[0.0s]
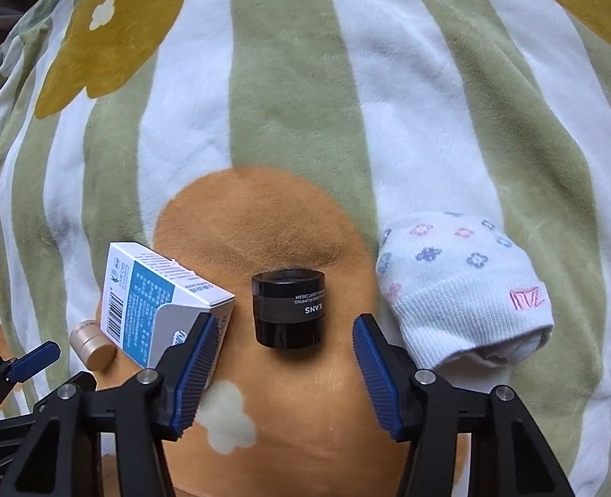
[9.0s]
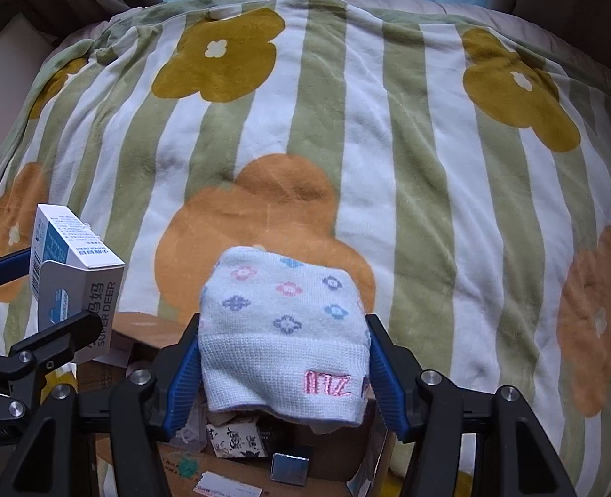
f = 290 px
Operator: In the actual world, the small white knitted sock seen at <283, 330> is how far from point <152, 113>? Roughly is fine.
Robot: 39 centimeters
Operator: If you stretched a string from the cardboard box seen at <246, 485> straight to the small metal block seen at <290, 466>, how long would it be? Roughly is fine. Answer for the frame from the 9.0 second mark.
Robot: 5 centimeters
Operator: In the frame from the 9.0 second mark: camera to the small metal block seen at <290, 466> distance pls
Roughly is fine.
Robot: 24 centimeters
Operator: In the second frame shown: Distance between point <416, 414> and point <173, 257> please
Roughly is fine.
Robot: 29 centimeters
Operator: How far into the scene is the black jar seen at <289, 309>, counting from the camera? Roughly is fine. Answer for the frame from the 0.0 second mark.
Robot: 12 centimeters
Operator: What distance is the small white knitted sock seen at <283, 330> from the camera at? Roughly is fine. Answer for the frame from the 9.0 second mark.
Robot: 9 centimeters
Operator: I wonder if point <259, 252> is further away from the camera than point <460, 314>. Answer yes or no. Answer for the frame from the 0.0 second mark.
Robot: yes
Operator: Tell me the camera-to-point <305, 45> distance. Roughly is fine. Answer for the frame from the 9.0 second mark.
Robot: 38 centimeters
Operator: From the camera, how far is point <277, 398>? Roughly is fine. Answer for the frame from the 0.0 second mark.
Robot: 14 centimeters
